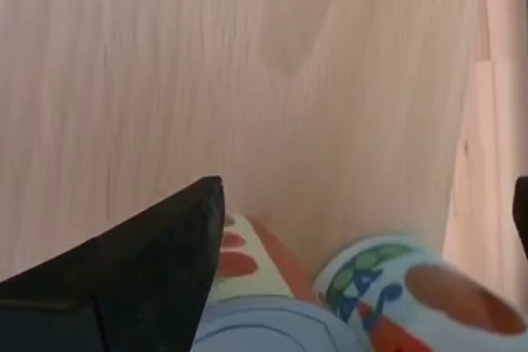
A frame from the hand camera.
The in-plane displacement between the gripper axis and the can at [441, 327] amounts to two centimetres right and four centimetres down.
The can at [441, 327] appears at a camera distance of twelve centimetres.
